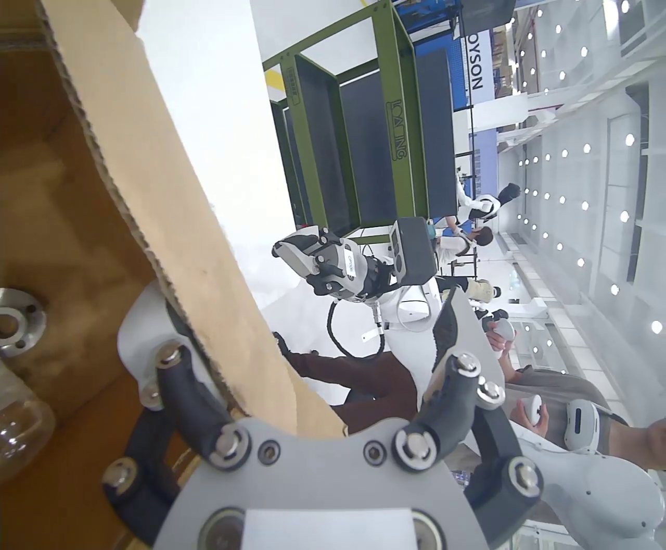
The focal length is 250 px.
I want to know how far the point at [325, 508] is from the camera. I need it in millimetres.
Approximately 48 mm
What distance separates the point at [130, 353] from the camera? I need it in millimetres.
Approximately 76 mm
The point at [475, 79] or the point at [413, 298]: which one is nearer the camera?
The point at [413, 298]
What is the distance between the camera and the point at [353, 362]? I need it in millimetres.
Approximately 1143 mm
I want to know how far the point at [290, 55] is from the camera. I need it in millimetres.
Approximately 775 mm
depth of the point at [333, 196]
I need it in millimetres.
Approximately 1056 mm
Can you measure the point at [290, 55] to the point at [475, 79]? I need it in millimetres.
Approximately 5166 mm
